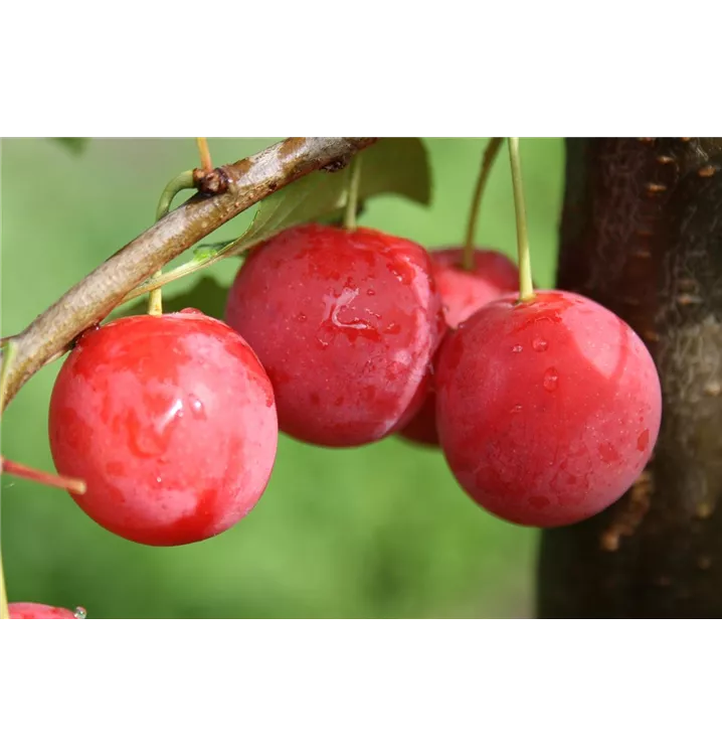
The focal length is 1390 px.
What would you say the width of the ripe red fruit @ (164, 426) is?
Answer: 29 mm
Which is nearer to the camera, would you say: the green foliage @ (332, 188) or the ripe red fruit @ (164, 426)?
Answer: the ripe red fruit
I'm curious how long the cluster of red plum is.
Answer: 82 mm
